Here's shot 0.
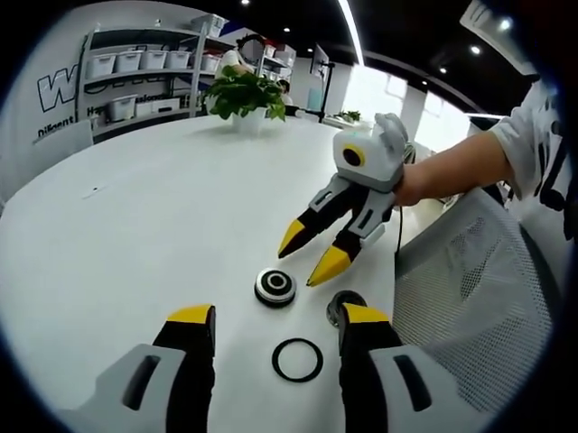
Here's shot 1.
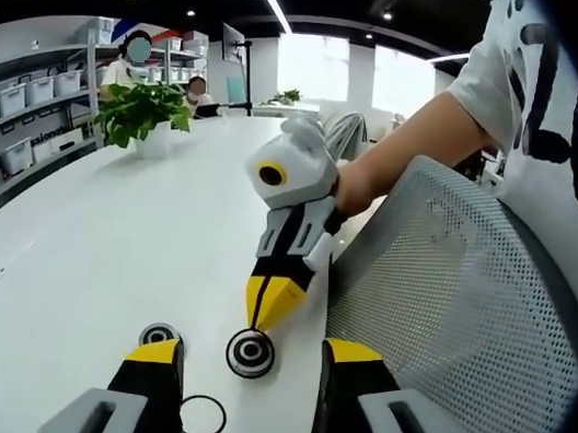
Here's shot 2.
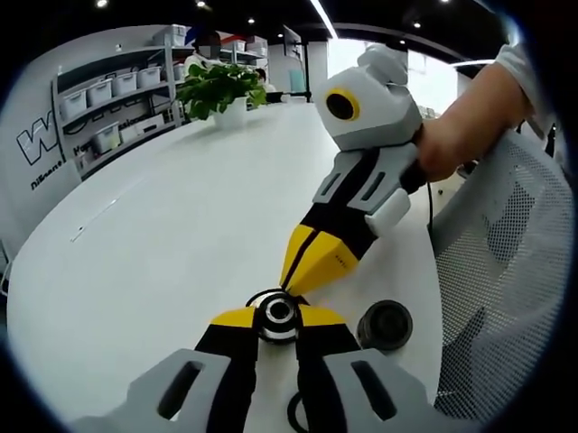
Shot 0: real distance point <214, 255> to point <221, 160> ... 33 cm
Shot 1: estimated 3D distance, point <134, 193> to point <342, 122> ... 92 cm
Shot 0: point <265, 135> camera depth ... 78 cm
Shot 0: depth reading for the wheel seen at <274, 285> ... 18 cm
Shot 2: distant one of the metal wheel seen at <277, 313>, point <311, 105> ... point <311, 105>
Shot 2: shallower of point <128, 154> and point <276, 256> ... point <276, 256>
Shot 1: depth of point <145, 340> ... 16 cm
